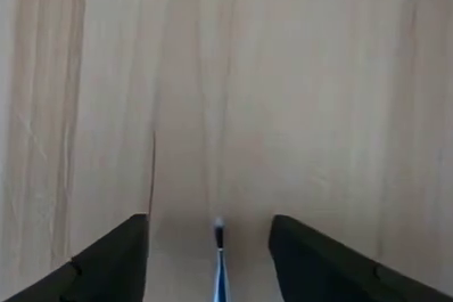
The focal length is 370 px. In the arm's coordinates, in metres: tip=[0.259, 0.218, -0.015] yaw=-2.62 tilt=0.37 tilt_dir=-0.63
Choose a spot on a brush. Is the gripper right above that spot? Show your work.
Brush: at (221, 296)
Going straight down, the gripper lands at: (216, 230)
Error right in the image ≈ 0.002 m
Error up in the image ≈ -0.021 m
Image right, in the arm's axes = (cos(yaw), sin(yaw)) = (cos(-2.62), sin(-2.62)) = (-0.867, -0.498)
Image up, in the arm's axes = (-sin(yaw), cos(yaw)) = (0.498, -0.867)
Move = error right × image right + error up × image up = 0.002 × (-0.867, -0.498) + (-0.021) × (0.498, -0.867) = (-0.012, 0.017) m
New position = tip + move = (0.259, 0.218) + (-0.012, 0.017) = (0.247, 0.235) m
Length of the move = √((-0.012)² + 0.017²) = 0.021 m
Lined up (within 0.02 m)? 0.021 ≥ 0.02, so no
